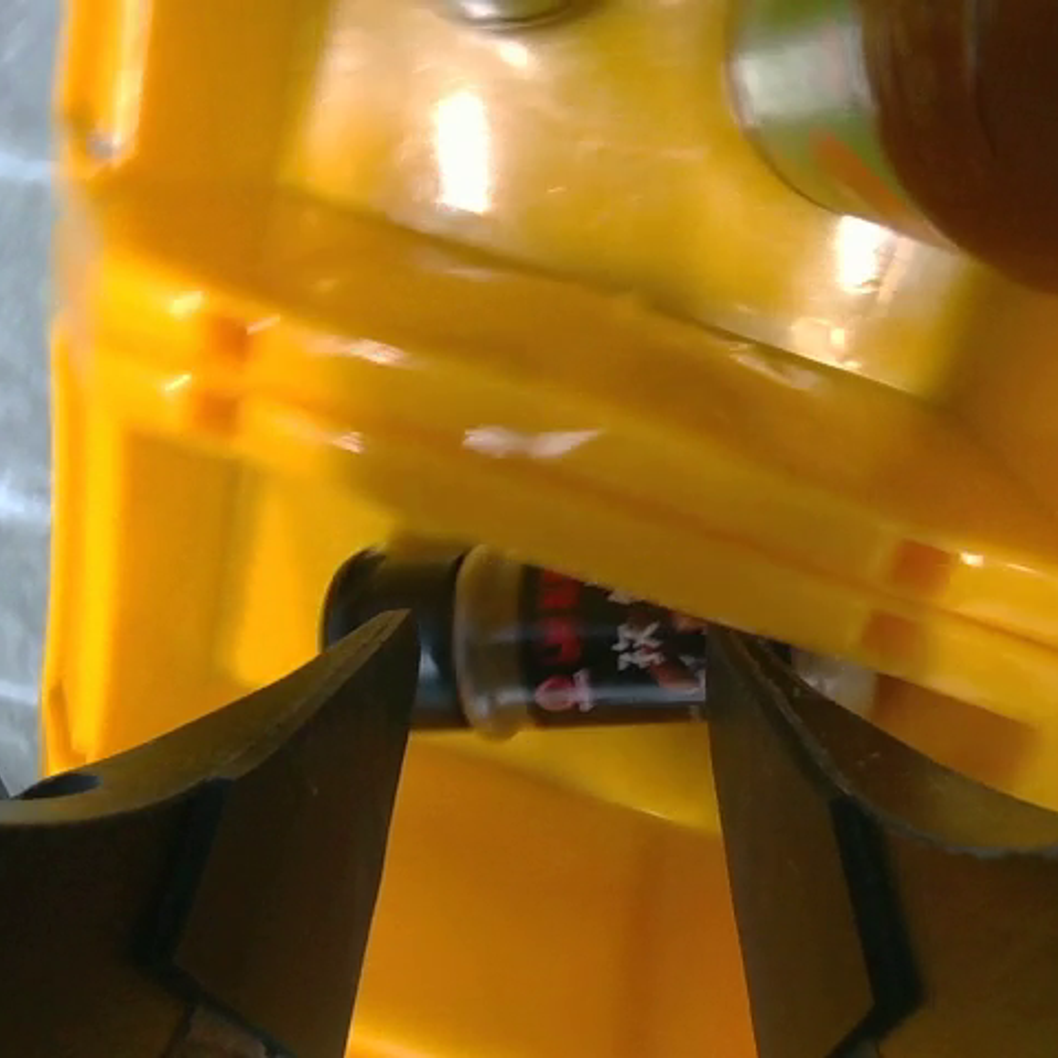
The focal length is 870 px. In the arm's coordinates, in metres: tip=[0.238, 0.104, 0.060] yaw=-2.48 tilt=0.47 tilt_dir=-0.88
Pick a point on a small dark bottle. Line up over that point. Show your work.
Small dark bottle: at (554, 657)
Where the gripper would land: (564, 604)
Gap right in the picture ≈ -0.002 m
Gap up in the picture ≈ -0.010 m
Picture right, in the arm's axes = (cos(yaw), sin(yaw)) = (cos(-2.48), sin(-2.48)) = (-0.789, -0.614)
Picture up, in the arm's axes = (-sin(yaw), cos(yaw)) = (0.614, -0.789)
Move = gap right · picture right + gap up · picture up = -0.002 · (-0.789, -0.614) + (-0.010) · (0.614, -0.789) = (-0.005, 0.009) m
Target = tip + move = (0.238, 0.104) + (-0.005, 0.009) = (0.233, 0.113) m
Length of the move = √((-0.005)² + 0.009²) = 0.010 m
Lined up before moving (within 0.02 m)? 0.010 < 0.02, so yes
